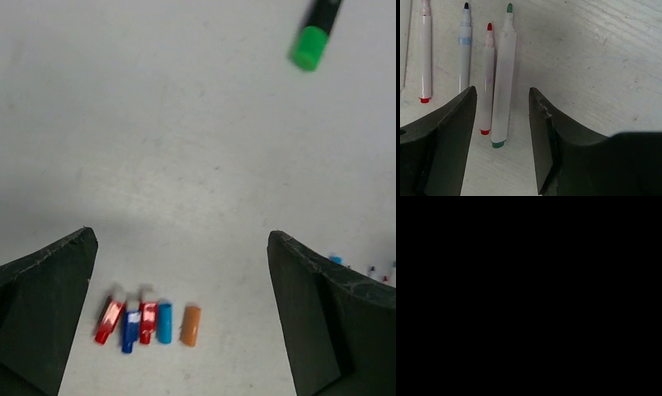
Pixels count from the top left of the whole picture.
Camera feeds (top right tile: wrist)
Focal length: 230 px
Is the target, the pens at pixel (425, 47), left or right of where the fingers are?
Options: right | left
left
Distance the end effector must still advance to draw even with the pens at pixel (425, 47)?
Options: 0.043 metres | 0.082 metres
0.043 metres
